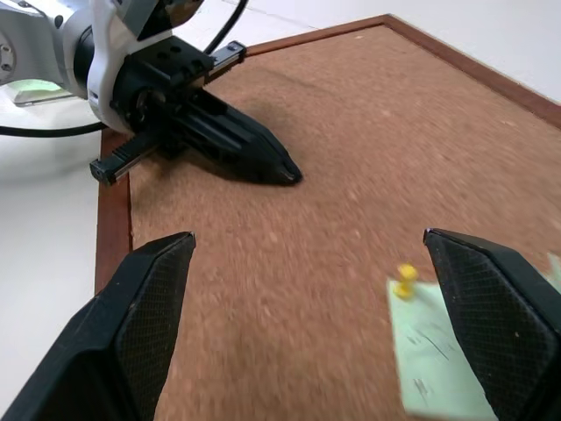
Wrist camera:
Q: Which one is closer up, pixel [427, 93] or pixel [172, 301]?
A: pixel [172, 301]
Q: Which one is closer up, pixel [450, 304] or pixel [245, 160]?
A: pixel [450, 304]
Q: Which one is closer up, pixel [486, 263] or pixel [188, 132]?
A: pixel [486, 263]
Q: How much distance lies between pixel [188, 132] and pixel [172, 301], point to point?
A: Best guess: 12.9 cm.
